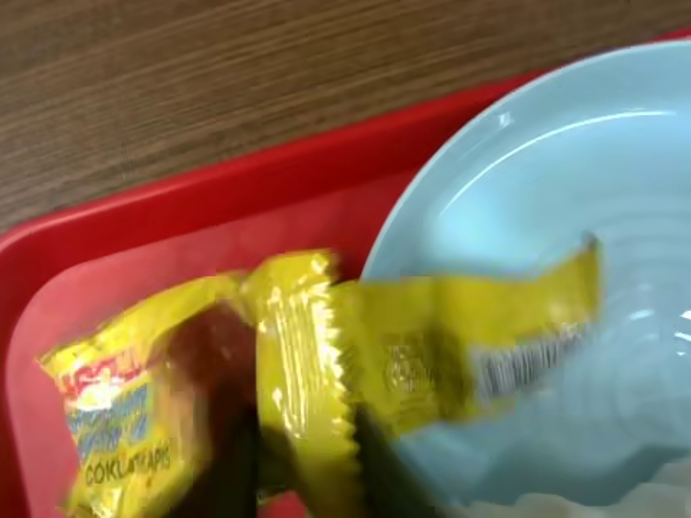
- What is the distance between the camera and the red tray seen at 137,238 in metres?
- 0.138 m
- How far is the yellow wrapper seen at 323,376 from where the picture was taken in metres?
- 0.073 m
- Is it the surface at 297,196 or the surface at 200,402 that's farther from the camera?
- the surface at 297,196
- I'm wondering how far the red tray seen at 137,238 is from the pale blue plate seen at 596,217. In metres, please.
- 0.136 m
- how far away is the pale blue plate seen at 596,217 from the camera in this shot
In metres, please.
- 0.140 m
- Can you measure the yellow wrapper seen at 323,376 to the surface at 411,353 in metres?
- 0.043 m
